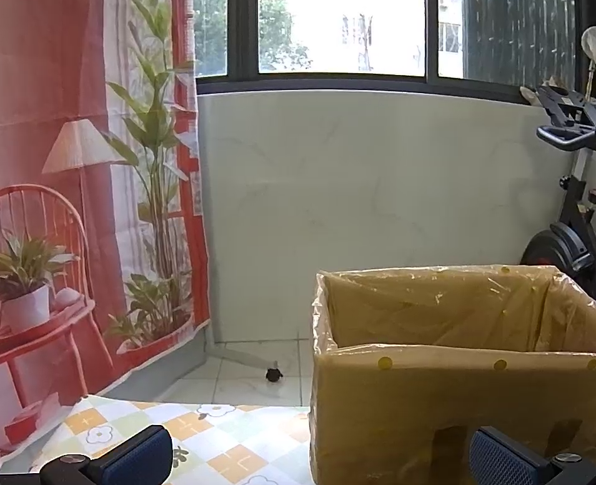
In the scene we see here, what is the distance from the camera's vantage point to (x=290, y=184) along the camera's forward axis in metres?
1.707

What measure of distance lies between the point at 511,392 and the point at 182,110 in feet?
4.282

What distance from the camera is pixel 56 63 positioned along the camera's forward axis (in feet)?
3.111

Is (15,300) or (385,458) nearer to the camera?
(385,458)

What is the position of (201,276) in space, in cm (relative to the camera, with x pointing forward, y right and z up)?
(153.8, -32.2, -10.9)

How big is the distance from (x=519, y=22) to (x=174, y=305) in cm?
177.8

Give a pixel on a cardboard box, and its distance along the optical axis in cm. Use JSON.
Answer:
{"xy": [471, 391], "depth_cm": 32.2}

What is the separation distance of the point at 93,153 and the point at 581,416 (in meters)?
1.150

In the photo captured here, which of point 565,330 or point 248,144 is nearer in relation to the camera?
point 565,330

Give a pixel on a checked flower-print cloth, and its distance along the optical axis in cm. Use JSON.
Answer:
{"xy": [228, 454], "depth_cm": 52.3}

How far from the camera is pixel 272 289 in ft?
5.892

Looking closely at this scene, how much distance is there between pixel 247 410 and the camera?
61.0cm

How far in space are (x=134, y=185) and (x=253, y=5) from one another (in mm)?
921

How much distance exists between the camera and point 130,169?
122.0 centimetres

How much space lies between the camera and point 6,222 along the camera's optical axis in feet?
2.894

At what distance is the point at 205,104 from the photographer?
1641mm

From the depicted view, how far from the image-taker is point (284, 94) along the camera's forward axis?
1.635 meters

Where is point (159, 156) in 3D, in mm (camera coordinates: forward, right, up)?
(1323, -405, 261)

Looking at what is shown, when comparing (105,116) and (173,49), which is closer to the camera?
(105,116)
